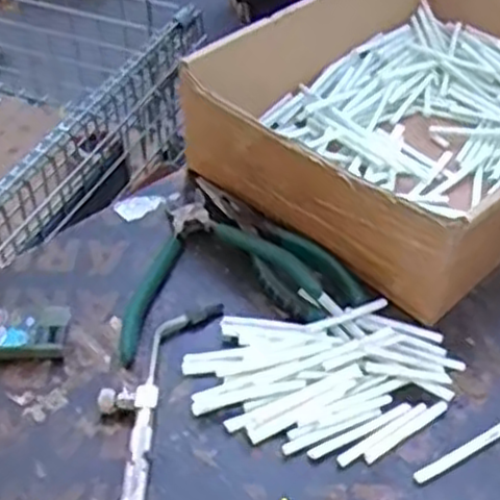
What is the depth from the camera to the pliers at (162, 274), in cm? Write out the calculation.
Edge pixels: (119, 355), (319, 282)
Physical size parallel to the image plane ≈ 13.9 cm
Size in pixels = √((319 - 119)² + (355 - 282)²) = 213 px
Focal length ≈ 780 px
Depth = focal length × physical size / size in pixels = 780 × 13.9 / 213 = 50.9 cm
